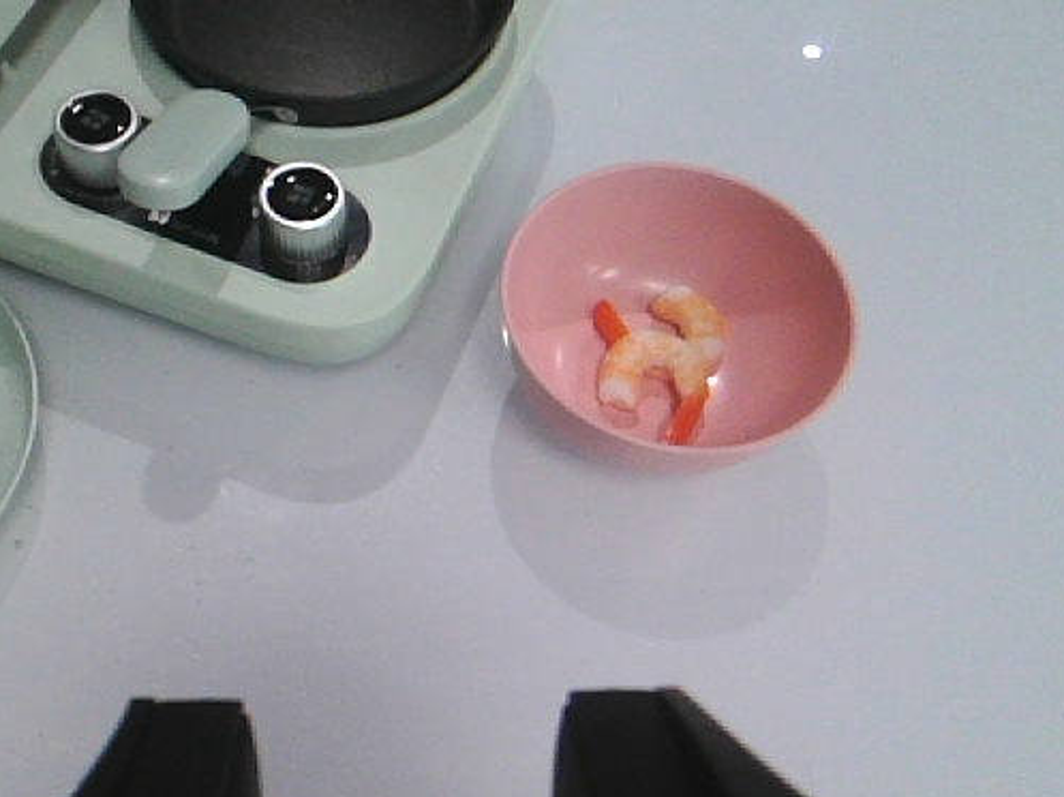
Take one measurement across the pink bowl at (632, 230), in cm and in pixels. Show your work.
True size ≈ 13.0 cm
Opposite edges: (541, 203), (812, 416)
Apparent size = √((812 − 541)² + (416 − 203)²) = 345 px
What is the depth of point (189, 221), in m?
0.40
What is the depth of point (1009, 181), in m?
0.51
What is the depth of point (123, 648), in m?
0.39
